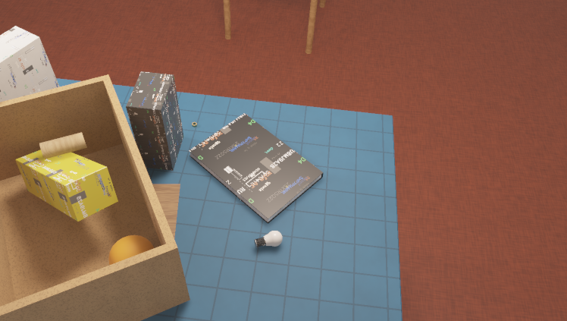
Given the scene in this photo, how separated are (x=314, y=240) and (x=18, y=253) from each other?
50.4 centimetres

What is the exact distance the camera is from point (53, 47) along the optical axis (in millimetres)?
2180

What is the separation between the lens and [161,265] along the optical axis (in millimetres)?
677

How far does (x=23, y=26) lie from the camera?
2265mm

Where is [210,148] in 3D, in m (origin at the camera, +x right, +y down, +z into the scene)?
(-0.145, -0.024, 0.975)

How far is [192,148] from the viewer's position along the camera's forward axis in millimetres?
973

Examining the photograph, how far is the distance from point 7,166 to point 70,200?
26.1 centimetres

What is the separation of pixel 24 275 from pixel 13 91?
12.89 inches

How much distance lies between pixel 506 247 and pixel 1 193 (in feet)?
4.878

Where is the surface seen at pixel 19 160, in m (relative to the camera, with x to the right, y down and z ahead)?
(-0.452, 0.000, 0.843)

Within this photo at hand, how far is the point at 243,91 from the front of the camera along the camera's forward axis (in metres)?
2.062

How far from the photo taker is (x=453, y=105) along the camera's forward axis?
2.072m

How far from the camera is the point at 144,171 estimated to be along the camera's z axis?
0.740m

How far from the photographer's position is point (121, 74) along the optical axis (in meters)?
2.090

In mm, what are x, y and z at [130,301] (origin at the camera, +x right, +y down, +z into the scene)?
(-221, 204, 710)

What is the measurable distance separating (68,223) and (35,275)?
0.338 ft

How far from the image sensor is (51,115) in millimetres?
865

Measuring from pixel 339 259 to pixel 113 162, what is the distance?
0.471 metres
